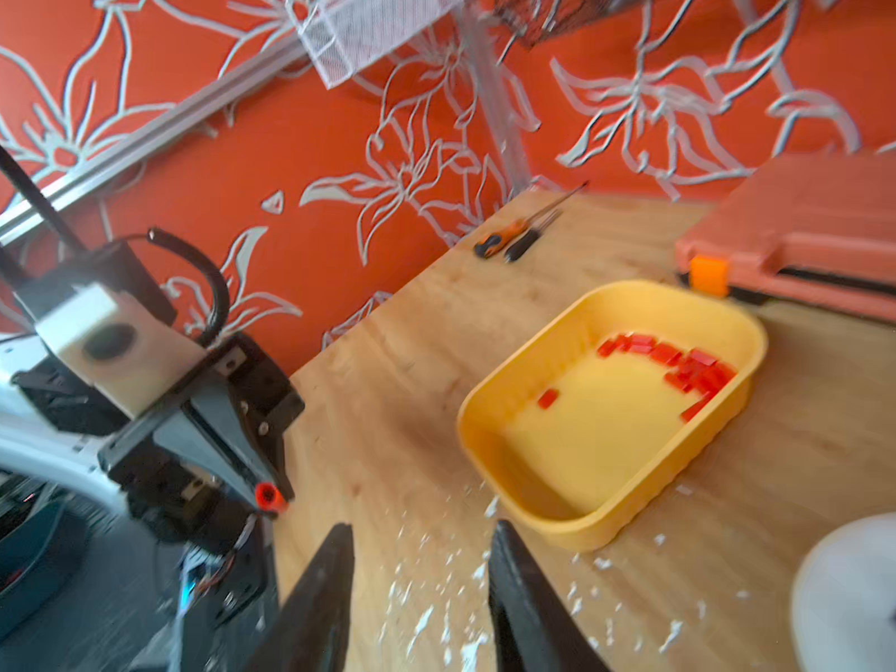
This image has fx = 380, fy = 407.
Operator: distance left right from fingers to the tray at (x=577, y=463)? I need it in cm.
Robot: right by 14.4 cm
Operator: In gripper-forward terms, how far away is the tray at (x=577, y=463) from the tips? I need it in cm.
Robot: 20.2 cm
